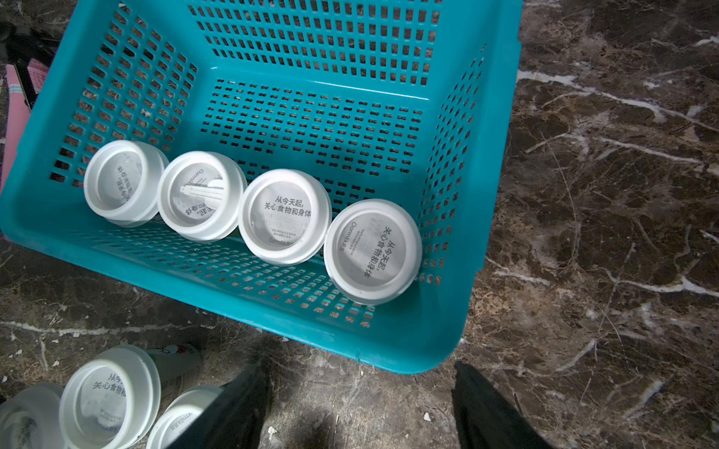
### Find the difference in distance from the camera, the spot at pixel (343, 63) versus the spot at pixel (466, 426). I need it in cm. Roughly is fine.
18 cm

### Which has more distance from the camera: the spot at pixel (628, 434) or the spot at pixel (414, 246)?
The spot at pixel (628, 434)

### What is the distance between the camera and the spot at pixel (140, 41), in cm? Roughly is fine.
24 cm

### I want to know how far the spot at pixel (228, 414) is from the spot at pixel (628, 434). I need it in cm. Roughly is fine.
31 cm

